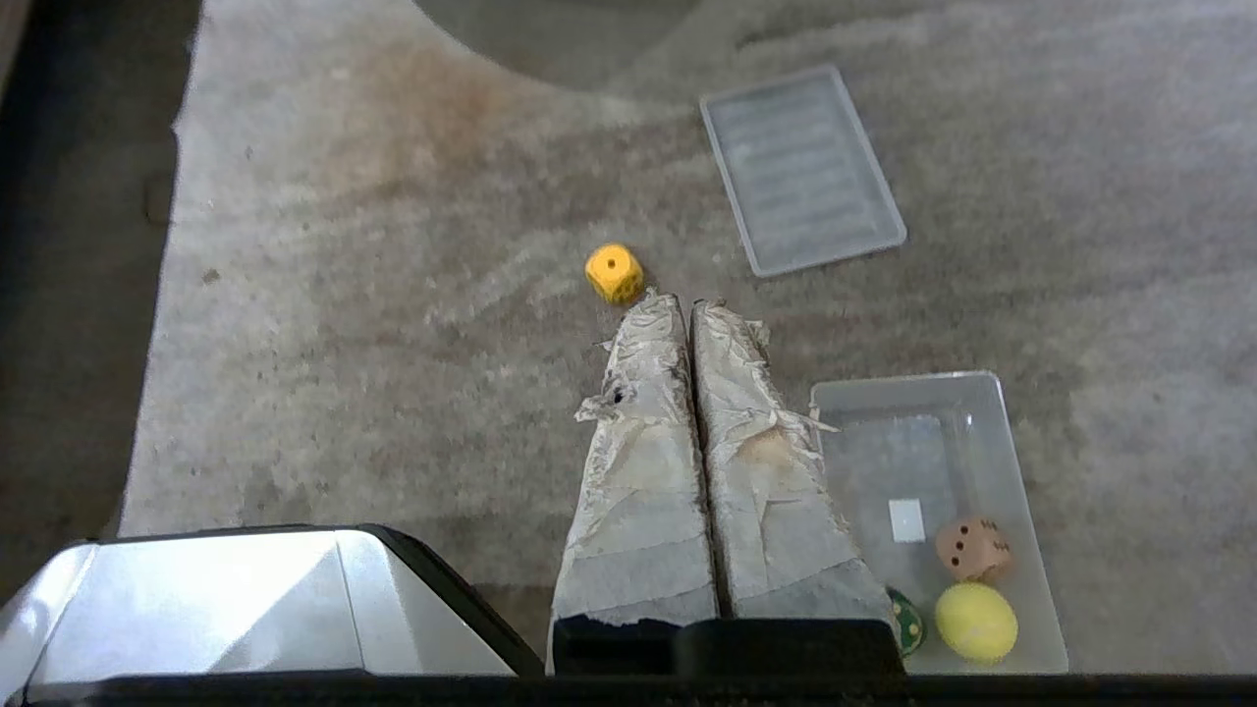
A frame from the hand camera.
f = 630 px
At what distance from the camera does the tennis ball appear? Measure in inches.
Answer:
The tennis ball appears at a camera distance of 21.8 inches.
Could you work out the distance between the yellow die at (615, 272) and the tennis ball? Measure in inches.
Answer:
The distance from the yellow die at (615, 272) to the tennis ball is 19.3 inches.
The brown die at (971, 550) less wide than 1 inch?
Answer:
no
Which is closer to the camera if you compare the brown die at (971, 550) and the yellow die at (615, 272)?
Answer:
When the brown die at (971, 550) and the yellow die at (615, 272) are compared by distance to the camera, the closer is the brown die.
